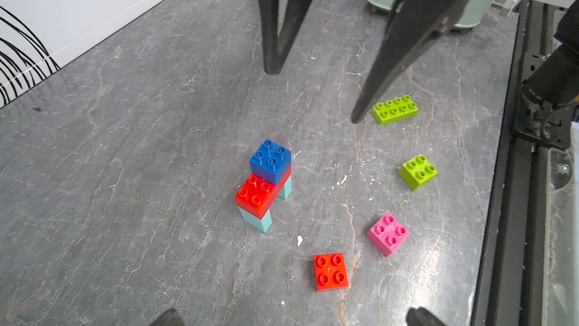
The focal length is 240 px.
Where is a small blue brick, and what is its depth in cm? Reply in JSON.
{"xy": [271, 160], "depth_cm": 23.7}
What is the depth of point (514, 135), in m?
0.349
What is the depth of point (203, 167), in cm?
33.0
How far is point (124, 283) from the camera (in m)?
0.259
